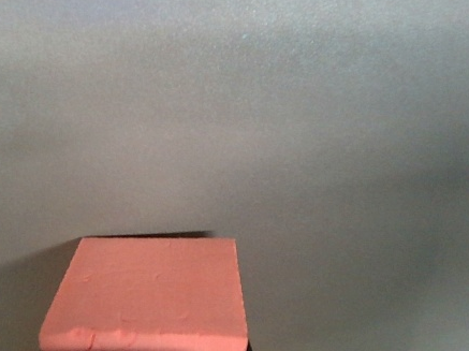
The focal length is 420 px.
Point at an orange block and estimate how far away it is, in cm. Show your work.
Position in the image: (144, 331)
Opposite edges: (41, 346), (246, 346)
Size in the image = 246 - 41 = 205 px
True size ~ 5.9 cm
Depth = focal length * true size / size in the image = 420 * 5.9 / 205 = 12.1 cm
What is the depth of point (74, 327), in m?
0.12
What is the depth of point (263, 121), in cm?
16.6
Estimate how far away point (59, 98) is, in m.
0.15
